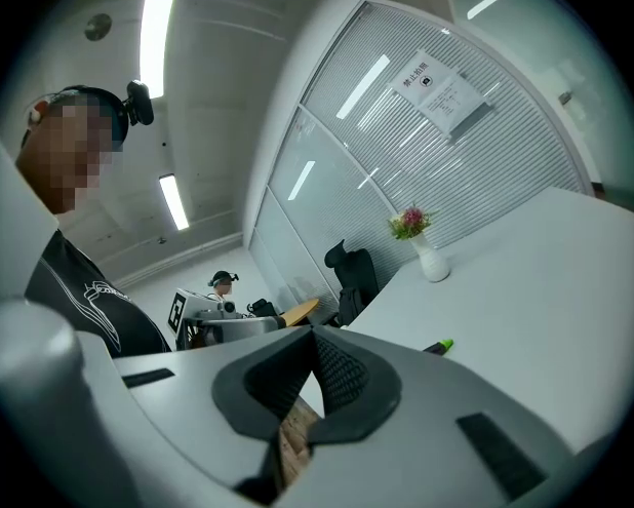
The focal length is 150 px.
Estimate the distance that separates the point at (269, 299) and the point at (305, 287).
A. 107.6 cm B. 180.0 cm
B
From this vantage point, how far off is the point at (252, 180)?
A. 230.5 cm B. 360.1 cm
A
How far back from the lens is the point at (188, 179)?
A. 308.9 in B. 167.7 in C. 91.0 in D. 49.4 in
C
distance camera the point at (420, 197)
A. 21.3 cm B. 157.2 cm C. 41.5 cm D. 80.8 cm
D
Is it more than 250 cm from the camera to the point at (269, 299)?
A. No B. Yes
B
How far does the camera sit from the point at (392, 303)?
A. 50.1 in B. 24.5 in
B
